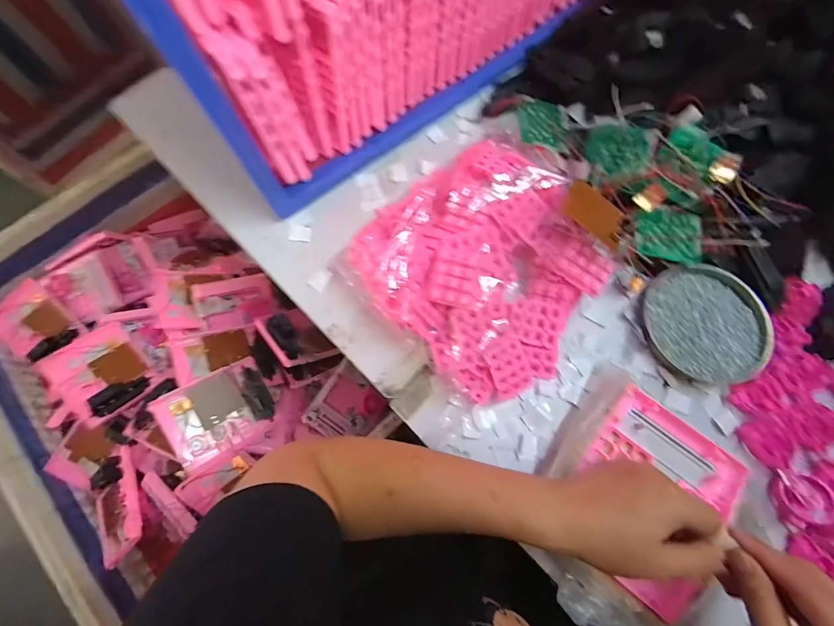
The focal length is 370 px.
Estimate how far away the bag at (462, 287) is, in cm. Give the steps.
Opposite edges: (385, 206), (550, 377)
Real size: about 26.7 cm
Size in pixels = sqrt((550 - 385)^2 + (377 - 206)^2) = 238 px
Distance = focal length * real size / size in pixels = 370 * 26.7 / 238 = 41.5 cm
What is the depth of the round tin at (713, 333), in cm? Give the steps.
Opposite edges: (639, 324), (773, 324)
Real size: about 15.3 cm
Size in pixels = 773 - 639 = 134 px
Distance = focal length * real size / size in pixels = 370 * 15.3 / 134 = 42.2 cm
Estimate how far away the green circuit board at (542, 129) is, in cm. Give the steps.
Opposite edges: (518, 125), (568, 125)
Real size: about 6.3 cm
Size in pixels = 568 - 518 = 50 px
Distance = focal length * real size / size in pixels = 370 * 6.3 / 50 = 46.6 cm
